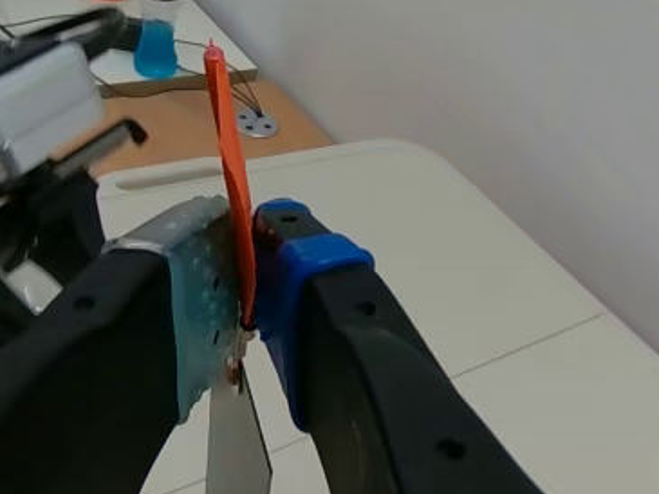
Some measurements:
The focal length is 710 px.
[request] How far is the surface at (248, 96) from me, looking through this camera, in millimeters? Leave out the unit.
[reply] 1135
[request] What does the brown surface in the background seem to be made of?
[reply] It seems to be made of wood or a wood-like laminate.
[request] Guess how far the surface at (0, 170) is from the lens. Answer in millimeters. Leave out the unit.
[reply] 208
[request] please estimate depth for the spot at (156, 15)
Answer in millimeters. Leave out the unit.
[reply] 1057
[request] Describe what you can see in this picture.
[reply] A gripper with dark fingers and blue and teal pads holds a thin orange-red object over a pale board, with a container of blue liquid and some cables in the background.
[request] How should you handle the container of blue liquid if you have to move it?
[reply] Keep it upright and move slowly.
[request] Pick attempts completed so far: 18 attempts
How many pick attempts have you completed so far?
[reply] You have completed 18 pick attempts so far.
